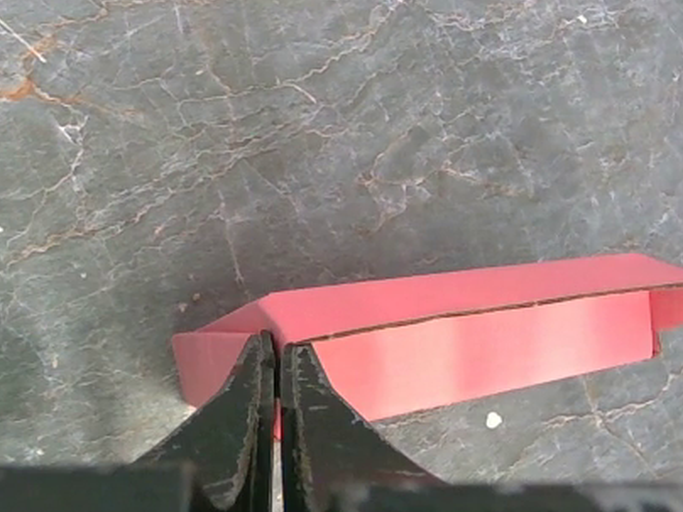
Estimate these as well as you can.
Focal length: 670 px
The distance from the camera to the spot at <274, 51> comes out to 24.7 centimetres.
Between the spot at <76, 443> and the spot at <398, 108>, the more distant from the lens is the spot at <398, 108>.
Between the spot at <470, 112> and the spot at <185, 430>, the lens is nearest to the spot at <185, 430>.
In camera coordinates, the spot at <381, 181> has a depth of 26.2 centimetres.
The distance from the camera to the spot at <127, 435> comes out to 20.9 centimetres.
